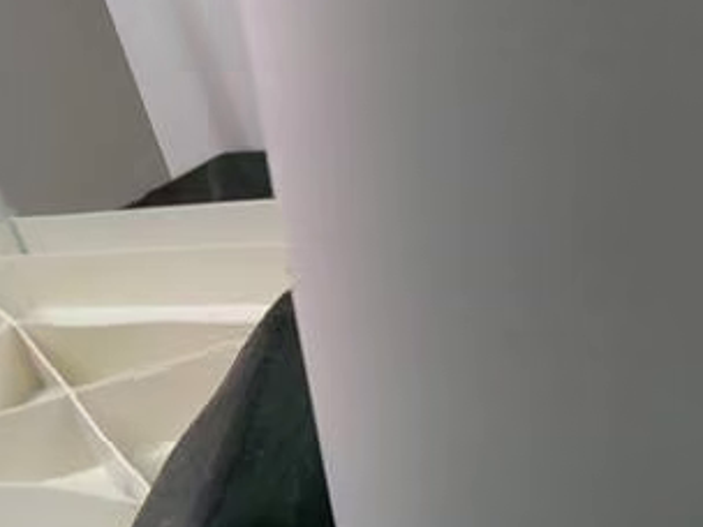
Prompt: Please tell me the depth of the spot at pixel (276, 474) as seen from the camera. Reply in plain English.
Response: The depth is 2.5 inches.

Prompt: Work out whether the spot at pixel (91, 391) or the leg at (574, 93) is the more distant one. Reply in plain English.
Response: That's the spot at pixel (91, 391).

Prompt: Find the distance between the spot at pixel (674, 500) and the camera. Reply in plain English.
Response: 2.1 inches.

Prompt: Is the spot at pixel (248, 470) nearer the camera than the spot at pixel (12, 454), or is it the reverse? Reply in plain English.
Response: The spot at pixel (248, 470), it seems.

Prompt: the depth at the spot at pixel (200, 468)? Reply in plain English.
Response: Roughly 2.6 inches.

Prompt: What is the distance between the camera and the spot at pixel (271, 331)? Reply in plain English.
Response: Around 2.9 inches.

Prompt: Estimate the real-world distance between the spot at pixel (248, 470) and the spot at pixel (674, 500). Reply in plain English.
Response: 1.1 inches

